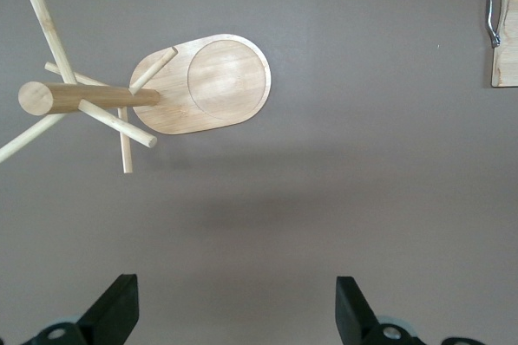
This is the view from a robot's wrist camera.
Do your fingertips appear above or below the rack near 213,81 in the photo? below
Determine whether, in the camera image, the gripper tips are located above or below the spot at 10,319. above
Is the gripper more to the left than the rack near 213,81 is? no
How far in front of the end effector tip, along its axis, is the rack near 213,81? 36 cm
